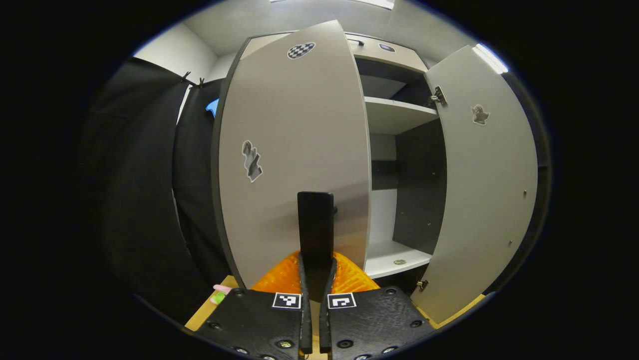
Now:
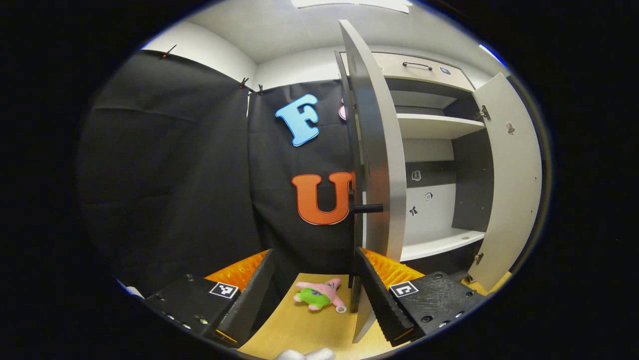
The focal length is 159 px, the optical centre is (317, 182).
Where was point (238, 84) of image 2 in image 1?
[179, 78]
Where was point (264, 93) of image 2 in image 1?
[203, 86]
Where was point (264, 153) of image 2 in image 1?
[190, 148]
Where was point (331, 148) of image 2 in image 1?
hidden
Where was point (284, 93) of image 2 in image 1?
[220, 86]
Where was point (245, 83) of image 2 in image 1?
[186, 77]
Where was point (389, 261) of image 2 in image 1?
on the gripper
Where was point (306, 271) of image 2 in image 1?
[233, 273]
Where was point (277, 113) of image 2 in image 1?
[208, 106]
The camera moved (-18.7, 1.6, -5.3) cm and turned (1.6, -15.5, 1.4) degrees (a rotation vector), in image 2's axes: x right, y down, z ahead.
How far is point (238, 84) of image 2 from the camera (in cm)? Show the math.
Same point in image 1: (179, 78)
Lens distortion: too large to triangulate
Depth ≈ 72.8 cm
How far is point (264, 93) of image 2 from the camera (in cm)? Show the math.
Same point in image 1: (203, 86)
Lens distortion: too large to triangulate
Depth ≈ 83.3 cm
